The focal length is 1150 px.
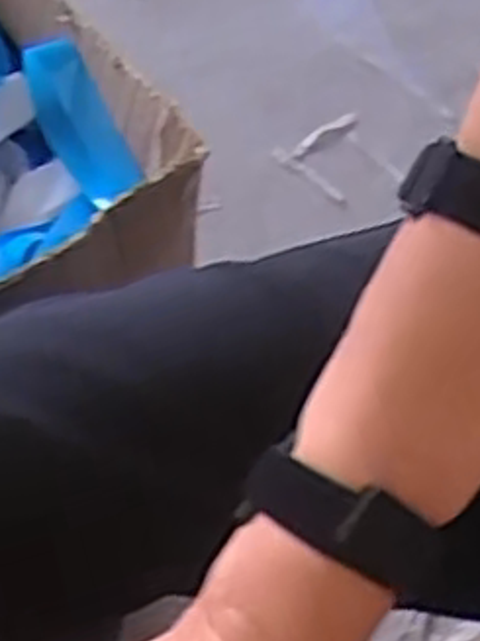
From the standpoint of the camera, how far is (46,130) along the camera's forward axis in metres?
0.728

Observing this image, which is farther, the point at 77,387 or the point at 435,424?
the point at 77,387

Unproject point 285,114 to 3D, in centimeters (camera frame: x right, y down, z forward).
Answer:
(4.5, -21.0, 116.4)

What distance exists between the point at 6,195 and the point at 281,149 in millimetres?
449

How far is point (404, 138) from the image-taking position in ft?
3.793

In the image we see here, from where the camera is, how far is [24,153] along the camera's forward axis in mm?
735

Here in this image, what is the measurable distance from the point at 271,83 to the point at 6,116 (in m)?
0.495

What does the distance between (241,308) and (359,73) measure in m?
0.743

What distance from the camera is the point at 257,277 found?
51.0 cm

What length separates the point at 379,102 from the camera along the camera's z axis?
116.8 cm

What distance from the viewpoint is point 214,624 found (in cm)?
38.2

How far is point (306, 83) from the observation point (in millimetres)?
1179

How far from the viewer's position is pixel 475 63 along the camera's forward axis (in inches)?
47.18

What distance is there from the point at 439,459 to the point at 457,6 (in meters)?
0.938

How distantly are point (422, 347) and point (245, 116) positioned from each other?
32.38 inches

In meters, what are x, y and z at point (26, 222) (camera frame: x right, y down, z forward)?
(-0.134, -0.062, 0.711)

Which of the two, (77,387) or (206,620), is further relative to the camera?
(77,387)

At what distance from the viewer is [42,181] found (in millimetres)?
719

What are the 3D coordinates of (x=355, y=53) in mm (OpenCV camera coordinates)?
(120, -278, 1198)

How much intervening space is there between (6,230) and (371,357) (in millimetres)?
374
